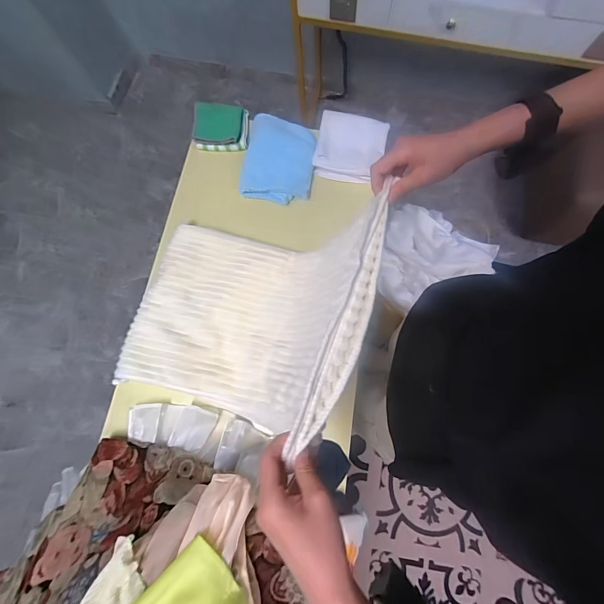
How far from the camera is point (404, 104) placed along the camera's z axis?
1.771 m

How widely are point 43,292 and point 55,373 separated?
1.345 feet

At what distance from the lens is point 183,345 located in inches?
27.88

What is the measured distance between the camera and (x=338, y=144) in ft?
2.547

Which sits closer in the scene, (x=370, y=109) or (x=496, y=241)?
(x=496, y=241)

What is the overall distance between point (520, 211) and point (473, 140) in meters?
1.494

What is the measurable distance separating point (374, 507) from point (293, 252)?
112.7 centimetres

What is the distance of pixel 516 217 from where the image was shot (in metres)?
1.530

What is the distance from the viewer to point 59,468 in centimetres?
143.7

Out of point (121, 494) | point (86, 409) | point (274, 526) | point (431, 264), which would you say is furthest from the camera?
point (86, 409)

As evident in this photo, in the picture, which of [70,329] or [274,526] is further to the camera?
[70,329]

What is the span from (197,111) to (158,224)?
1.019m

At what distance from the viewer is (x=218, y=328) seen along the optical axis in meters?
0.720

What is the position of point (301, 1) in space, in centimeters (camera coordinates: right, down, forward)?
(0.3, -98.0, 98.7)

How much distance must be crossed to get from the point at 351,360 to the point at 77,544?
55.9cm

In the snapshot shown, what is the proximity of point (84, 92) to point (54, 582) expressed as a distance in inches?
86.34

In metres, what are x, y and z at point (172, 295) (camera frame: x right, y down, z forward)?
(-0.275, -0.021, 0.738)

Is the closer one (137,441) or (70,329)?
(137,441)

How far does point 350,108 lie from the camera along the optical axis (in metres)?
1.852

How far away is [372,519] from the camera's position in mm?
1305

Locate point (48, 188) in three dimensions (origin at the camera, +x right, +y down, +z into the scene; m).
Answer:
(-1.297, -0.606, 1.786)

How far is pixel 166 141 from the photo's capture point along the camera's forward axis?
175.8 centimetres

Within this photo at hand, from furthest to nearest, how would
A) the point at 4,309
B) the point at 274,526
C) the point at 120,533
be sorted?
the point at 4,309 → the point at 120,533 → the point at 274,526
